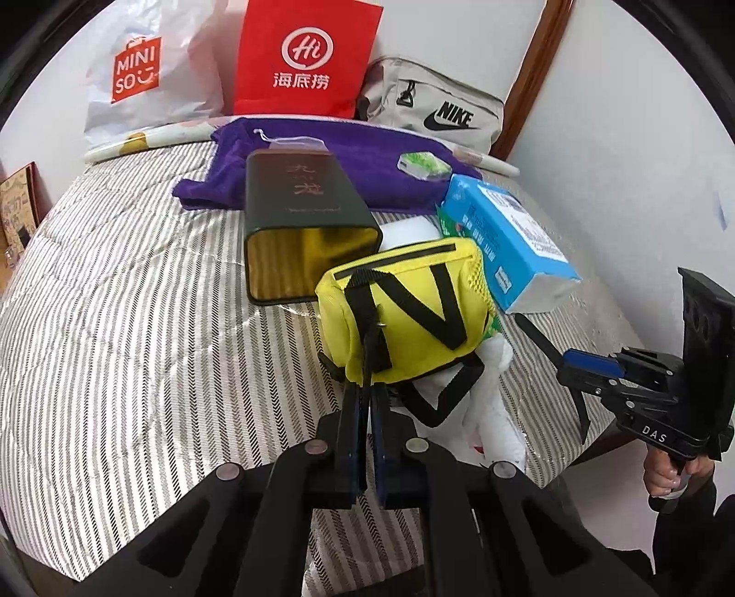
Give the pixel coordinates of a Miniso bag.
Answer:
[142,77]

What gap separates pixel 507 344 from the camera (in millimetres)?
182

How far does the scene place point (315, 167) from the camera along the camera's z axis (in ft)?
0.61

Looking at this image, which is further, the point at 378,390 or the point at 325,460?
the point at 378,390

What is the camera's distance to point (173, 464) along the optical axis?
0.11 meters

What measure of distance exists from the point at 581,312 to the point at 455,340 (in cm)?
28.1

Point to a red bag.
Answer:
(308, 60)

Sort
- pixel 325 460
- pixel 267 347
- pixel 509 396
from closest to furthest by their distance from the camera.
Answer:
1. pixel 325 460
2. pixel 267 347
3. pixel 509 396

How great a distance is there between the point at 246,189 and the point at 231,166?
0.275 feet

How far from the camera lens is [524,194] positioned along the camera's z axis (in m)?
0.53

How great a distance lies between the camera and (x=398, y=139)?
0.40 m

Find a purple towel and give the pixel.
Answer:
(348,166)

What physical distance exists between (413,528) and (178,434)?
13.5 centimetres

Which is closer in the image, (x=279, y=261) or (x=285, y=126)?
(x=279, y=261)

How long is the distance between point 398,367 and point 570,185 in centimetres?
73.3

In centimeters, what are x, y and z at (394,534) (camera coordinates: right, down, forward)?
(1.7, 11.3, 11.5)

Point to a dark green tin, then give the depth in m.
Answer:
[299,215], 0.144 m

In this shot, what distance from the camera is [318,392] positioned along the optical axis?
155mm

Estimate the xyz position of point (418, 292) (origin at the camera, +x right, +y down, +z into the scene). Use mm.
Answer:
(30, -14, 151)

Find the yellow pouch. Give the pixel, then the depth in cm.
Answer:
[404,316], 14.7 cm

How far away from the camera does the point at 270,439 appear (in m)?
0.13

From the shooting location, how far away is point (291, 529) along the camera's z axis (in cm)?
4.7
